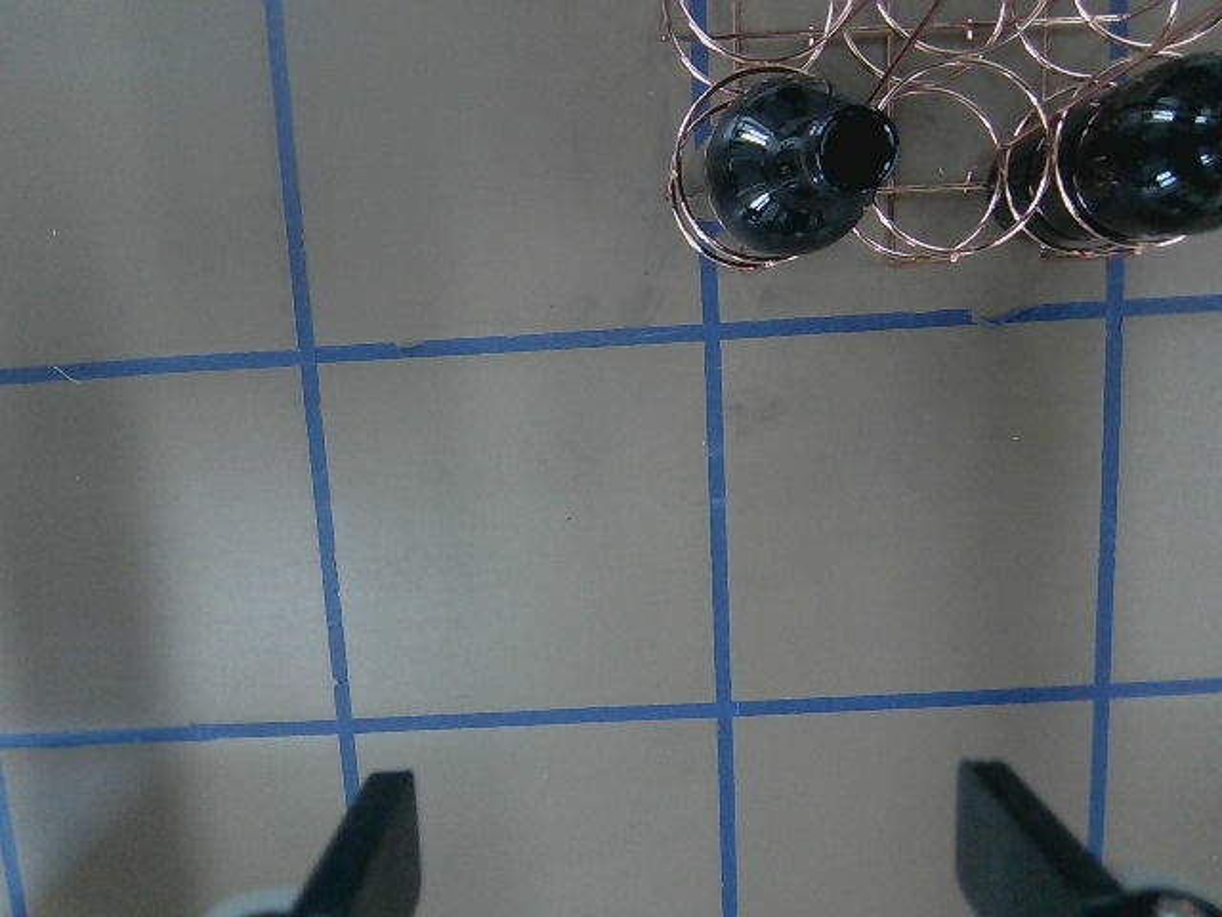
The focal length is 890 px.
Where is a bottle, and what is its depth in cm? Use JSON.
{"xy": [1138, 153], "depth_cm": 36.4}
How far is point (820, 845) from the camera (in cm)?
58.0
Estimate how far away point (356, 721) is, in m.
0.574
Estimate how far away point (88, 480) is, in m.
0.553
